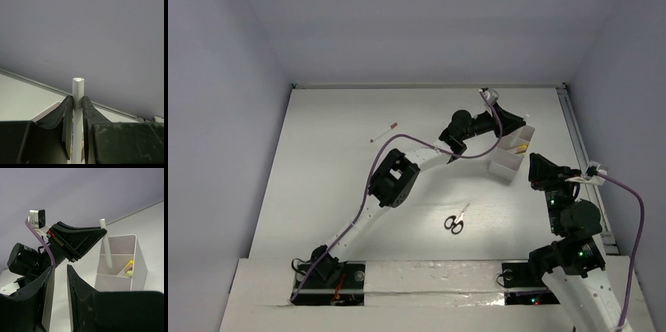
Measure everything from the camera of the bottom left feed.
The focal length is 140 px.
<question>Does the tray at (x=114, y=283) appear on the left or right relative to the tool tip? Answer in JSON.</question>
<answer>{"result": "right"}</answer>
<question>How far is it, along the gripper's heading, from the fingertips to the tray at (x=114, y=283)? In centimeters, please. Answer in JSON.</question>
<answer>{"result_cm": 7.8}</answer>
